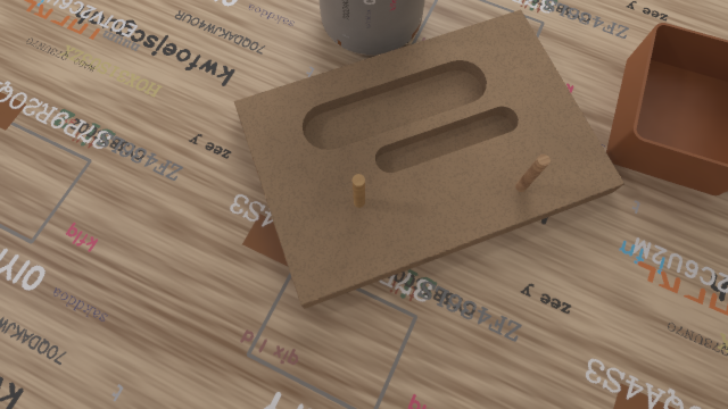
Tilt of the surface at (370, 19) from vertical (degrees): 0°
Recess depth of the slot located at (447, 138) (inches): 0.5 inches
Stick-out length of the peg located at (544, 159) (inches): 1.6 inches
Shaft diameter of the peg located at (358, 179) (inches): 0.3 inches
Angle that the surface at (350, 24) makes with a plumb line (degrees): 0°
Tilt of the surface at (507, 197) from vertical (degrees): 90°
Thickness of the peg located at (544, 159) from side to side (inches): 0.3 inches
